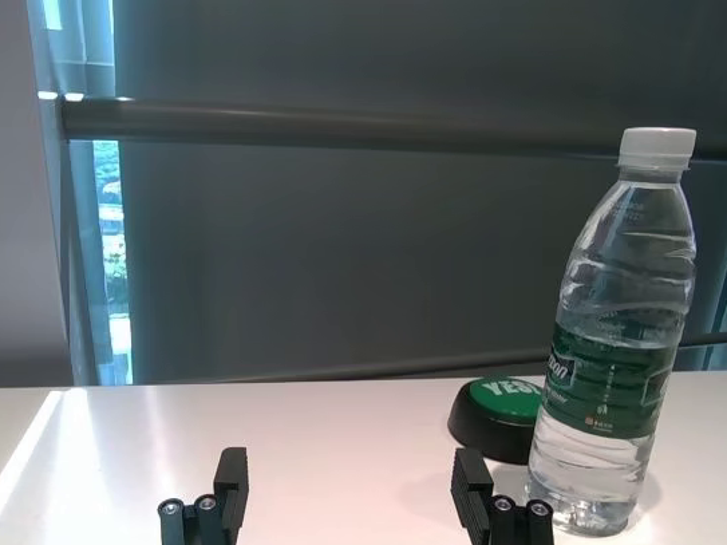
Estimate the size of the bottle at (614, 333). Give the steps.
Physical size ~ 21.7 cm
Opposite edges: (564, 528), (668, 129)
Size in the image = sqrt((668 - 564)**2 + (528 - 129)**2) = 412 px
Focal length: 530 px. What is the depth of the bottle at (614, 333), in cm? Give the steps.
Depth = focal length * physical size / size in the image = 530 * 21.7 / 412 = 27.9 cm
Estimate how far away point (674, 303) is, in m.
0.255
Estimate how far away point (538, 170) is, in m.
0.955
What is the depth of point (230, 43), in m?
0.771
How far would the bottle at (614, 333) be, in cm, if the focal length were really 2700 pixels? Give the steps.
Depth = focal length * physical size / size in the image = 2700 * 21.7 / 412 = 142.2 cm
